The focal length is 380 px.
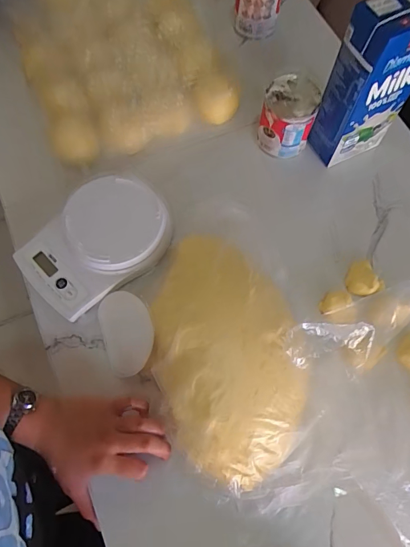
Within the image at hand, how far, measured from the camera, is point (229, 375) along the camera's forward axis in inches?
15.11

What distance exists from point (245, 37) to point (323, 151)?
24.8 cm

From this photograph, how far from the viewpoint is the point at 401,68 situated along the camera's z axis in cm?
42.1

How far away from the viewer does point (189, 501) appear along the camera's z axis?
439 mm

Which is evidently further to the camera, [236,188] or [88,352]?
[236,188]

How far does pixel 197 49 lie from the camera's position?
22.31 inches

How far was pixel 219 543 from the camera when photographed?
41.2 cm

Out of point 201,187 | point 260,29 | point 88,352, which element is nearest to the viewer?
point 88,352

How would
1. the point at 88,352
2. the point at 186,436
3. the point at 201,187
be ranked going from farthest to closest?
the point at 201,187 > the point at 88,352 > the point at 186,436

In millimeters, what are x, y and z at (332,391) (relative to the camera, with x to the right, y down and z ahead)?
(134, 126, 395)

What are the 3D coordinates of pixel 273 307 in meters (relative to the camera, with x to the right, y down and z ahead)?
(0.078, 0.040, 0.428)

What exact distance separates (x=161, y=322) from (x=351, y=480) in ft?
0.821

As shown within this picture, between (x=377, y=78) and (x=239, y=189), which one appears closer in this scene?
(x=377, y=78)

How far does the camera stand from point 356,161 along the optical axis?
548 mm

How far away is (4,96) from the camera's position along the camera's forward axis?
692 mm

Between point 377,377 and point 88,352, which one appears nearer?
point 377,377

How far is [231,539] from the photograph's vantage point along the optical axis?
0.412 m

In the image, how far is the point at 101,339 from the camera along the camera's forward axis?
17.99 inches

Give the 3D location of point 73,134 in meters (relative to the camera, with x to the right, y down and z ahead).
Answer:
(-0.178, -0.188, 0.518)

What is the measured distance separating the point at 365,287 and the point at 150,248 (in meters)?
0.267

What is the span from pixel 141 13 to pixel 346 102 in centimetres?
32.4

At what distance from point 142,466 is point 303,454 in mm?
171
